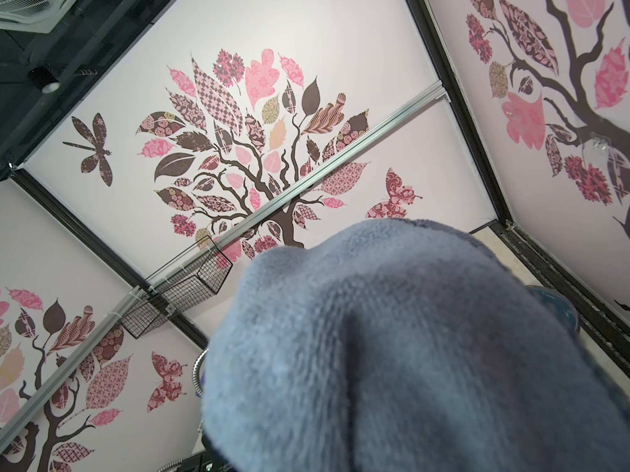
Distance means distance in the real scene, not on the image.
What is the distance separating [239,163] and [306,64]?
1.122 ft

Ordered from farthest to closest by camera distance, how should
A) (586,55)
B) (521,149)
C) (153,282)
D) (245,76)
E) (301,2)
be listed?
(153,282) → (245,76) → (301,2) → (521,149) → (586,55)

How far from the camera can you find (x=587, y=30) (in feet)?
0.852

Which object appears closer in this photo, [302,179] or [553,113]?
[553,113]

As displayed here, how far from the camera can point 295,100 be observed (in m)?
0.794

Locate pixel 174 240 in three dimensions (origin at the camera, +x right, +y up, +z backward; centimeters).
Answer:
(-50.1, -1.2, -103.8)

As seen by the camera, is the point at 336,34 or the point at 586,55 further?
the point at 336,34

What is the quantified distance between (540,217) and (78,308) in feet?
4.389

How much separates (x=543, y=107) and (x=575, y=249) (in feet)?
1.071

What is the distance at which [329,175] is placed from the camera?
892 millimetres

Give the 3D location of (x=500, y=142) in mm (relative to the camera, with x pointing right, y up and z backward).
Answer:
(444, 208, -628)

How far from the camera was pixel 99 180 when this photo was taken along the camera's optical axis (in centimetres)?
94.9

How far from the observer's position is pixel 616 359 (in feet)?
1.469

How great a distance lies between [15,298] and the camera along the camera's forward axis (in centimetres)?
82.5

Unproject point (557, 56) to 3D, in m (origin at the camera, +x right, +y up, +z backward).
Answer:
(0.302, 0.208, -0.318)

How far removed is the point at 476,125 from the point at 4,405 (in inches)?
53.47

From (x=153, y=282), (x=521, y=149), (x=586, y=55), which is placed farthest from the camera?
(x=153, y=282)

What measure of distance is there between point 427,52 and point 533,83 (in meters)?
0.384

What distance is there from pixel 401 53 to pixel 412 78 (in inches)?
2.67

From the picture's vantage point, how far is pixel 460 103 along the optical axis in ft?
2.372

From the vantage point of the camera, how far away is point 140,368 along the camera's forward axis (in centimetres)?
100.9

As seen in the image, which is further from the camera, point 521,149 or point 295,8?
point 295,8

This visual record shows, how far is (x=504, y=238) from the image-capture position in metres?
0.790
